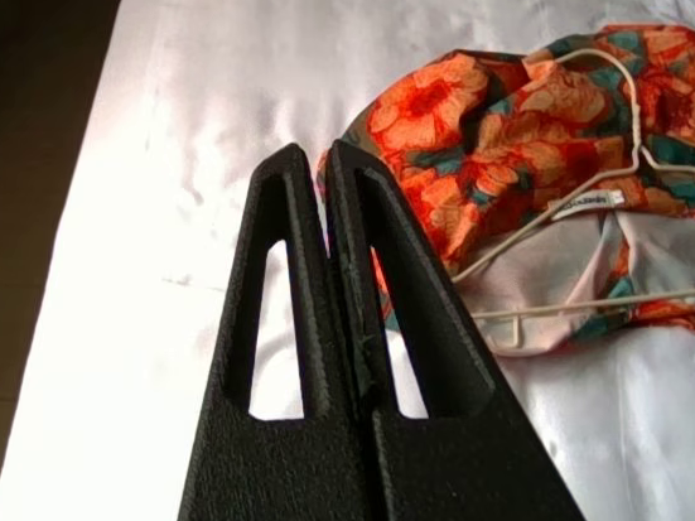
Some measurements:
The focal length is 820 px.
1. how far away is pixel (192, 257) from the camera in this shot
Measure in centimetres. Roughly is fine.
63 centimetres.
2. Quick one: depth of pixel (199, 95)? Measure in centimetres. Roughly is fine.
73 centimetres.
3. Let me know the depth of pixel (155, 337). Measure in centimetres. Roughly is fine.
I'd estimate 59 centimetres.
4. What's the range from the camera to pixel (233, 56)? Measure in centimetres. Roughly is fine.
It's roughly 76 centimetres from the lens.
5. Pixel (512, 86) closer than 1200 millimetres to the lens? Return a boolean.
True
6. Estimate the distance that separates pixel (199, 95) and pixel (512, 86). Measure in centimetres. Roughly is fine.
Approximately 28 centimetres.
